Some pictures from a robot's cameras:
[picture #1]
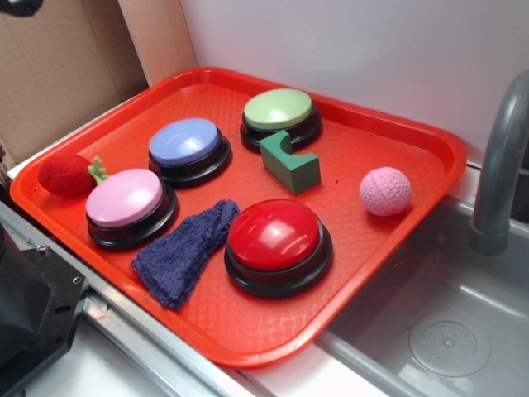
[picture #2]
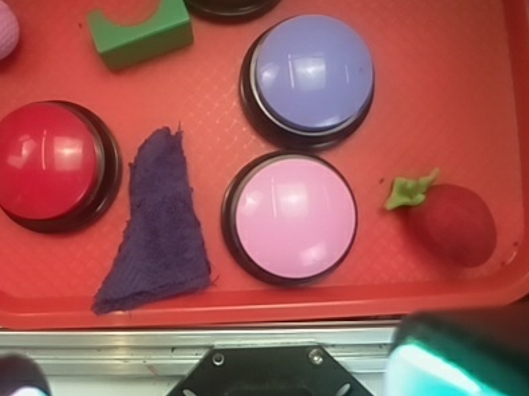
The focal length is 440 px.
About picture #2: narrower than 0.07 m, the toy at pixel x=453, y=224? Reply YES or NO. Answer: YES
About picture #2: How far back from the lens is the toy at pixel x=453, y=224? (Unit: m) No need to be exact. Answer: Around 0.26 m
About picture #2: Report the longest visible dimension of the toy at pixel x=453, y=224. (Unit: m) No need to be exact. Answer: Around 0.07 m
